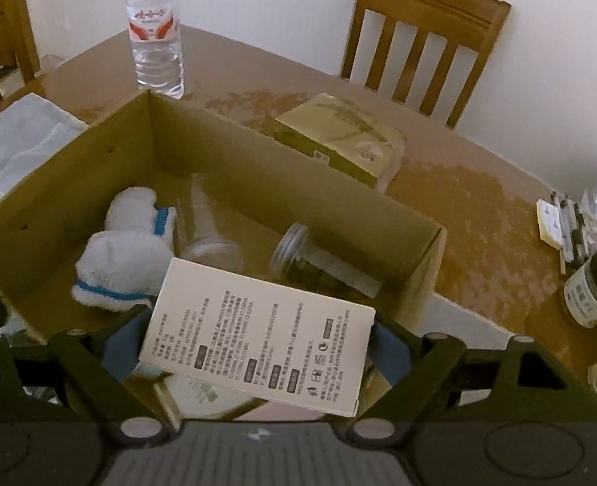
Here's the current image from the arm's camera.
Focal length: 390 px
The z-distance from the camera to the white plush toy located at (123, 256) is 10.7 in.
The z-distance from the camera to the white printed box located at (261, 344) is 4.8 in.
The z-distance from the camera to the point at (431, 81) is 37.0 in.
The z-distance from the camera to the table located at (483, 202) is 18.5 in.
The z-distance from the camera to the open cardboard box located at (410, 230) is 11.6 in.
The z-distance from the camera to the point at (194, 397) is 10.2 in.
